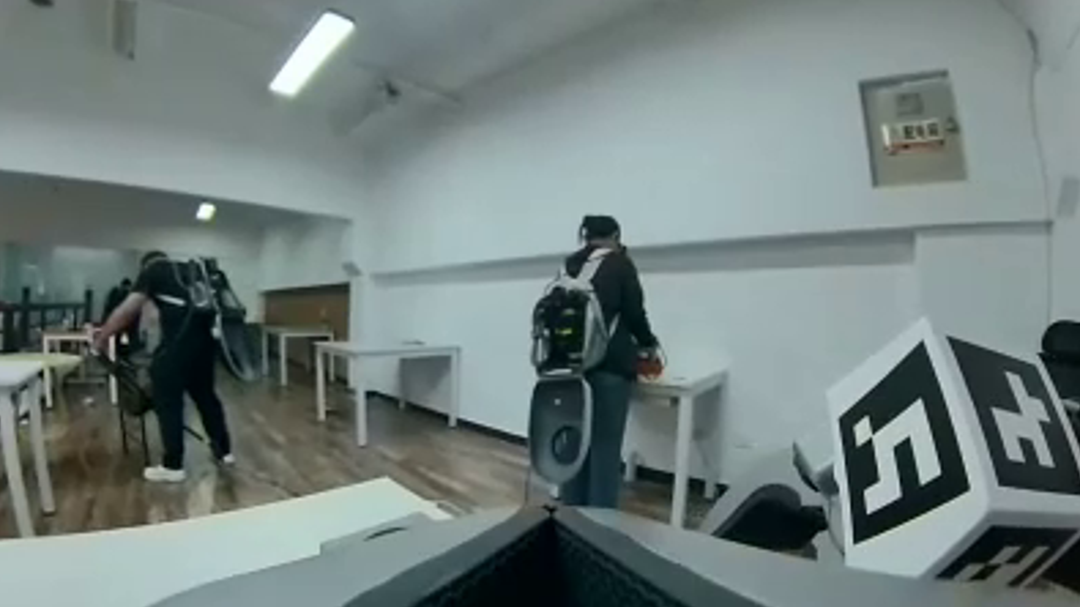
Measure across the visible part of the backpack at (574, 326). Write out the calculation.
Real span ~ 41.3 cm
Opposite edges: (574, 277), (574, 375)
Apparent span = 375 - 277 = 98 px
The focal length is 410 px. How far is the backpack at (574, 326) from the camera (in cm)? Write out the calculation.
Depth = focal length * real span / apparent span = 410 * 41.3 / 98 = 172.8 cm
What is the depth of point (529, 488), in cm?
225.9
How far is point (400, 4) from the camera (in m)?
2.536
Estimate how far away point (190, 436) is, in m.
2.539
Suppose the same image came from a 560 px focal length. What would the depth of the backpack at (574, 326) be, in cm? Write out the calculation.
Depth = focal length * real span / apparent span = 560 * 41.3 / 98 = 236.0 cm
